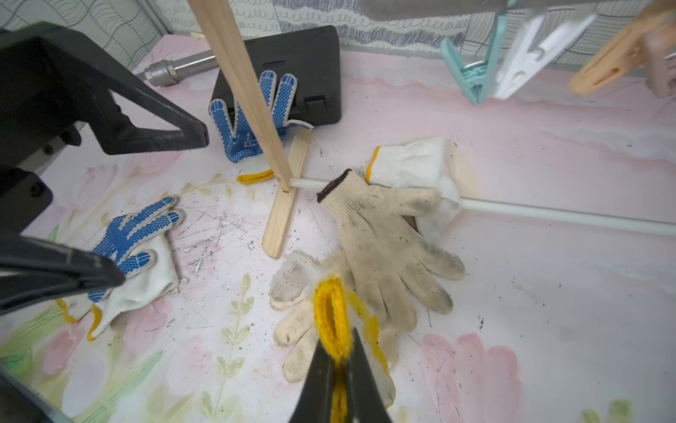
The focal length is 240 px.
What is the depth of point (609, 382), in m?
0.243
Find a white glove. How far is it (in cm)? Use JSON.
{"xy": [412, 165], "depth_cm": 34.0}
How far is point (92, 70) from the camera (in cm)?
12.5
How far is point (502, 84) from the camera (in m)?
0.166
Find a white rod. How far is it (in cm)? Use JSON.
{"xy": [611, 224], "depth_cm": 30.1}
